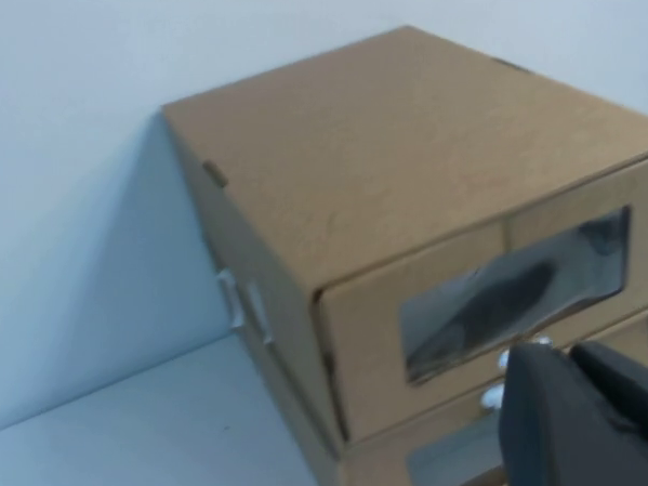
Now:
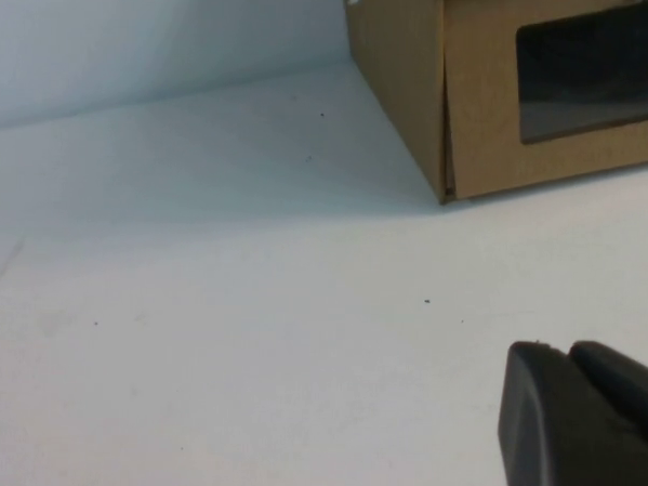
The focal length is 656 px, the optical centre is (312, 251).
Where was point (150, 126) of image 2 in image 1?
[64, 451]
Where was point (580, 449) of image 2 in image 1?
on the gripper
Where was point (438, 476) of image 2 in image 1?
out of view
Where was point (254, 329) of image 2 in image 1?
out of view
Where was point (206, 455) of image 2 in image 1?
out of view
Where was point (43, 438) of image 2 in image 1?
out of view
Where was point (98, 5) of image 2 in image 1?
out of view
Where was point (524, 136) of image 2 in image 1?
out of view
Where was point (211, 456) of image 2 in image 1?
out of view
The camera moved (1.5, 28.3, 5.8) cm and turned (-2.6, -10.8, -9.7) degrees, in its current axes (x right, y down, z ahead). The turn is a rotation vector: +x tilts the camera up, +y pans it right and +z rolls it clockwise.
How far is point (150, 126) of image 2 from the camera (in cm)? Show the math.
Match in image 1: (64, 451)
Lens distortion: small
Without the rotation = (64, 451) rotated by (2.6, 10.8, 9.7) degrees = (174, 378)
Disparity in y = 378 - 126 = 252 px
Pixels from centre = 378 - 251 = 127 px
Depth = (focal length * move down - pixels from centre * move ahead) / disparity = (656 * 28.3 - 127 * 5.8) / 252 = (18564.8 - 736.6) / 252 = 17828.2 / 252 = 70.7 cm
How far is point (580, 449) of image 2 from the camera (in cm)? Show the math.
Match in image 1: it moves with the camera, so can't triangulate
Depth by eye: about 8.2 cm
